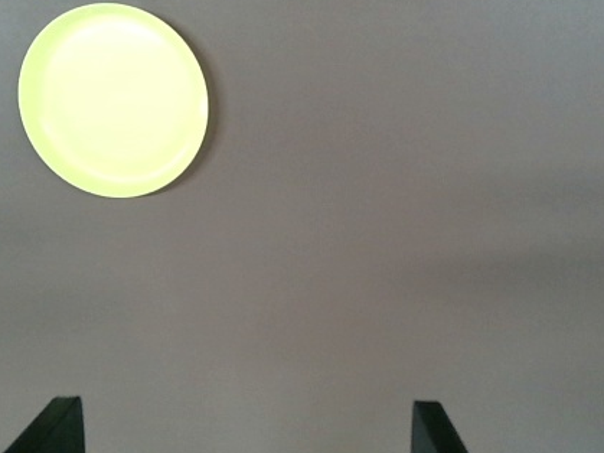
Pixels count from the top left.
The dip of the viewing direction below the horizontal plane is 74°.
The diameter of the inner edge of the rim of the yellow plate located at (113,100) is 169 millimeters.
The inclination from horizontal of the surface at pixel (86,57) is 3°.
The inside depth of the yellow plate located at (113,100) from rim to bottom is 10 millimeters.
